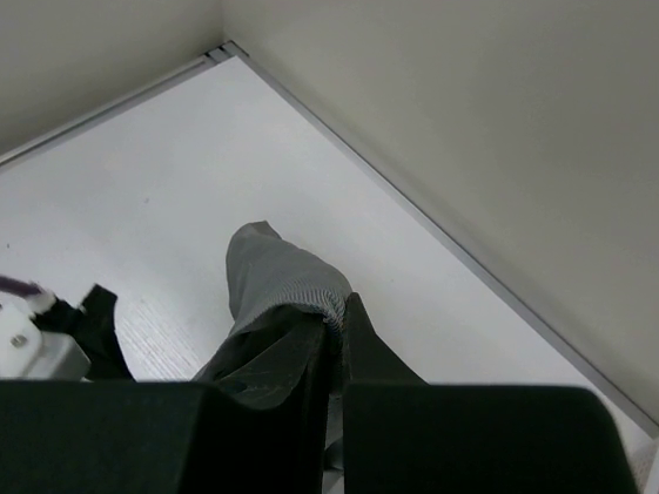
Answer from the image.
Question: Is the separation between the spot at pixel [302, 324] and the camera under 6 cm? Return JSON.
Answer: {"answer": false}

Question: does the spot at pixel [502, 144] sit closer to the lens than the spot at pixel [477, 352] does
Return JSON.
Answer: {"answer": true}

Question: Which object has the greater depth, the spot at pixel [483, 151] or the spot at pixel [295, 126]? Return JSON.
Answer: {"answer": "spot at pixel [295, 126]"}

